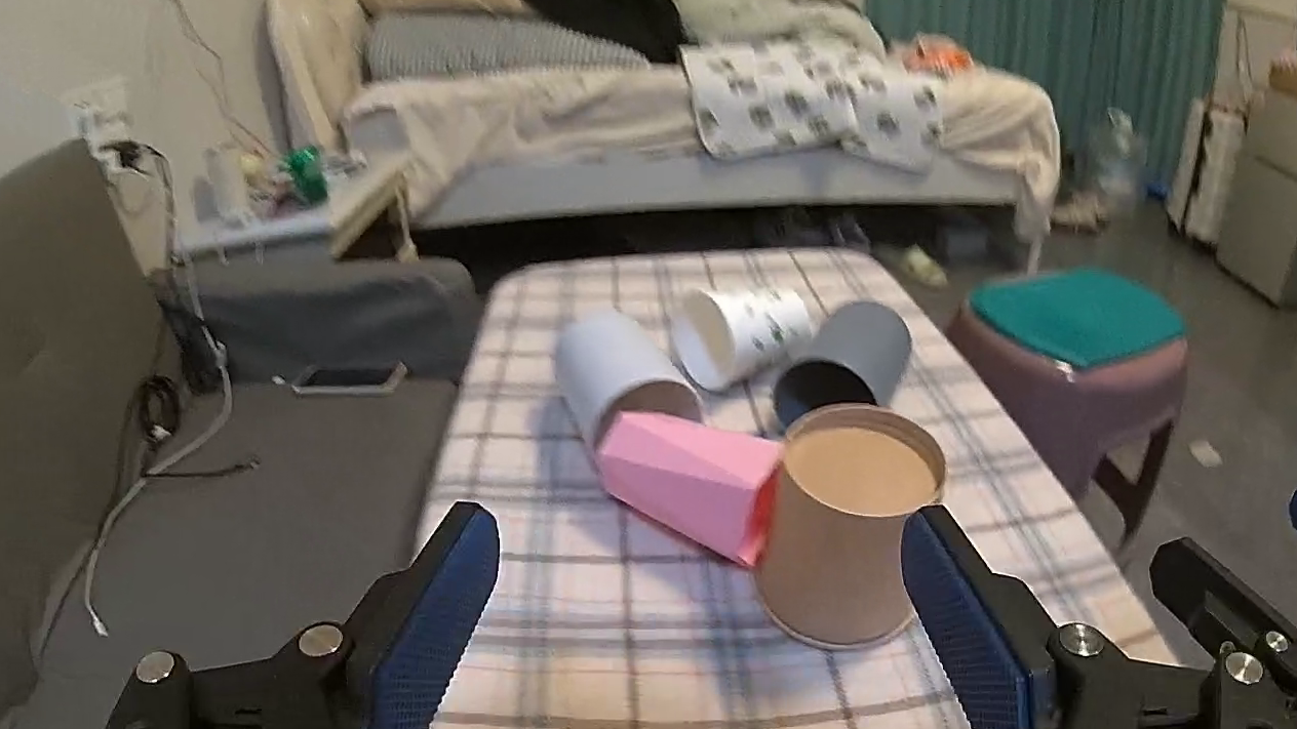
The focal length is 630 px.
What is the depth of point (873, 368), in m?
0.374
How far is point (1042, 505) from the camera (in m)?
0.344
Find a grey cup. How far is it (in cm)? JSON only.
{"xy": [855, 359], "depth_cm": 36.8}
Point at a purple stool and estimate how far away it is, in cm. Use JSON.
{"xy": [1071, 414], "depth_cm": 56.8}
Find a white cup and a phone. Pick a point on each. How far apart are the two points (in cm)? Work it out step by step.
White cup: at (723, 335), depth: about 43.3 cm
Phone: at (324, 377), depth: about 80.7 cm
Offset across the image: about 56.3 cm
Depth offset = 80.7 - 43.3 = 37.4 cm
Total distance = sqrt(offset across the image^2 + depth offset^2) = sqrt(56.3^2 + 37.4^2) = 67.6 cm
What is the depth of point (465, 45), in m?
1.497
